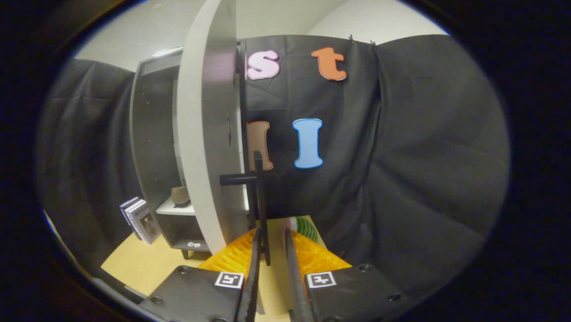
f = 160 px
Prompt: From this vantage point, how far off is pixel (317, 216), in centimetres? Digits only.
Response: 101.6

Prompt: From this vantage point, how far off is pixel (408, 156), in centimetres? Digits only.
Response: 64.0

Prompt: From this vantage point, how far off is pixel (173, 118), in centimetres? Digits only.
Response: 61.7

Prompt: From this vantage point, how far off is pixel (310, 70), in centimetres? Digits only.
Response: 76.4

